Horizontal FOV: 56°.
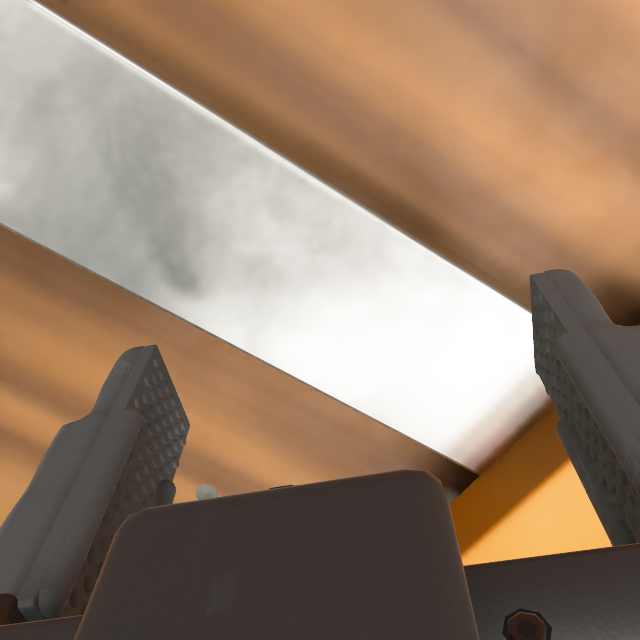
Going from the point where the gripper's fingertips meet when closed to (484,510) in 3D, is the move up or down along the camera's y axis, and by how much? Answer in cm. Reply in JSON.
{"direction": "down", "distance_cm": 6.0}

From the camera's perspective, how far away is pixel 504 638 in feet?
0.201

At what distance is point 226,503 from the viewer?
5.6 cm

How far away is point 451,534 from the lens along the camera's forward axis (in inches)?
1.93

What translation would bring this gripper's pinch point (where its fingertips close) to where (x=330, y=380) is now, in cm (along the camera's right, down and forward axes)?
(-0.3, 1.2, 5.3)

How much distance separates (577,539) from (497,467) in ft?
0.115

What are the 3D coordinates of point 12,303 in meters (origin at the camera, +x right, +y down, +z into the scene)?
(-0.108, -0.006, 0.212)

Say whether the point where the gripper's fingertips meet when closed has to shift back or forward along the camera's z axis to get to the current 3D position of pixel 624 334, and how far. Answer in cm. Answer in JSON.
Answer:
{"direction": "back", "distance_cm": 4.3}

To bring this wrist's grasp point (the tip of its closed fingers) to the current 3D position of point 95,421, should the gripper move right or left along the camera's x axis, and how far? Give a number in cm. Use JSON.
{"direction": "left", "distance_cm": 5.5}

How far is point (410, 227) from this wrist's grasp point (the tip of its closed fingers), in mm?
54

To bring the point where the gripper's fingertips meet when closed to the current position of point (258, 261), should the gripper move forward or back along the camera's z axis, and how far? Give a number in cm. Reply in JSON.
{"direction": "forward", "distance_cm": 3.0}

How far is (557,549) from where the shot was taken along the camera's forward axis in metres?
0.214

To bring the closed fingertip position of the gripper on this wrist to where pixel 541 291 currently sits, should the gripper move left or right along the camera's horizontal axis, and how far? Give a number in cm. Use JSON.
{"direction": "right", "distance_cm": 4.3}

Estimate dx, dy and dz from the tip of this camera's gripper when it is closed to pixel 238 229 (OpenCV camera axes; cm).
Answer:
(-3.2, -3.7, 2.5)

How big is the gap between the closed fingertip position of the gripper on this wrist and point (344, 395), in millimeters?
59

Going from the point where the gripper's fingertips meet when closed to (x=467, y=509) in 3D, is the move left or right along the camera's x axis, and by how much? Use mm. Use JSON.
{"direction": "right", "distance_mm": 48}

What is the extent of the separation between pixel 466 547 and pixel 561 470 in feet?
0.153

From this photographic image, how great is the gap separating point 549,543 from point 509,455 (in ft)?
0.106

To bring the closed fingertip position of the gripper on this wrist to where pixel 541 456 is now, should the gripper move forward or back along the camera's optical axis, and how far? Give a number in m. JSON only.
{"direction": "forward", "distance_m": 0.048}

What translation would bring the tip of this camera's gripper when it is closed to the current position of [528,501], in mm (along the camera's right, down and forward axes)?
(63, 52, 45)
